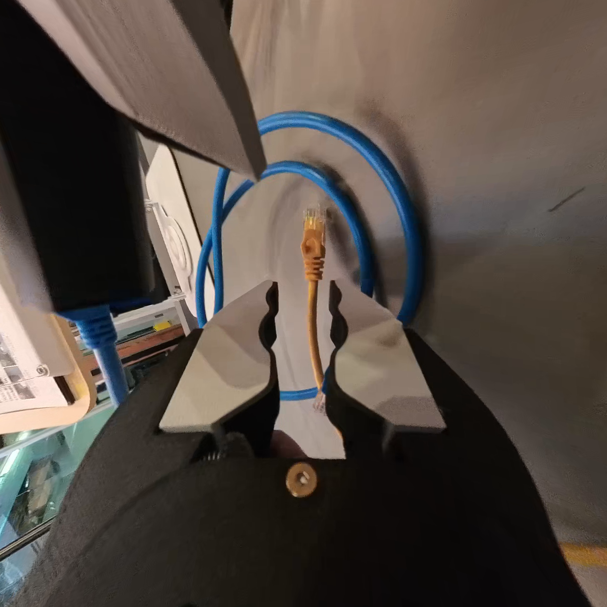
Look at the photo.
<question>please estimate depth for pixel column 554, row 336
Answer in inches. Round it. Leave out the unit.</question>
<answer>3</answer>
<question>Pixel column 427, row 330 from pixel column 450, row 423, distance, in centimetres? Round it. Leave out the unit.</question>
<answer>6</answer>
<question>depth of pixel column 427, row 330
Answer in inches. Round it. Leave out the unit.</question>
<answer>5</answer>
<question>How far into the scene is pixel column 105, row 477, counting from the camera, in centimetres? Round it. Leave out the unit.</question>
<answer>5</answer>
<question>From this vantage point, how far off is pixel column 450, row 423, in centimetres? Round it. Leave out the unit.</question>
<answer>6</answer>
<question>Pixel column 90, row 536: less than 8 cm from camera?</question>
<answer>yes</answer>
